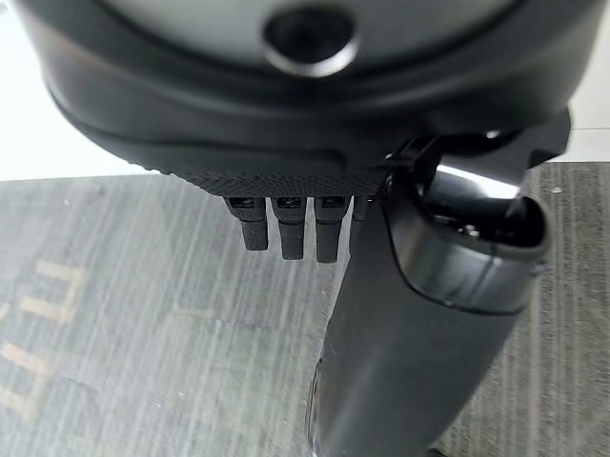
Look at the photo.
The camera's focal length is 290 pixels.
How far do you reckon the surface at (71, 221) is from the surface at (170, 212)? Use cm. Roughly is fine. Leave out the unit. 34
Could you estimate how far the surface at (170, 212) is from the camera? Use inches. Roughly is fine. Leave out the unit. 27
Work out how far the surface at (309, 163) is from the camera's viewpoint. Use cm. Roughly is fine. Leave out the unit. 6
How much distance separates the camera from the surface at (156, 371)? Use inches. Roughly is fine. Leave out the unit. 23
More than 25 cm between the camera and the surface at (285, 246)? Nope.
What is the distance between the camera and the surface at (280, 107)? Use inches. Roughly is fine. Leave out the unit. 2
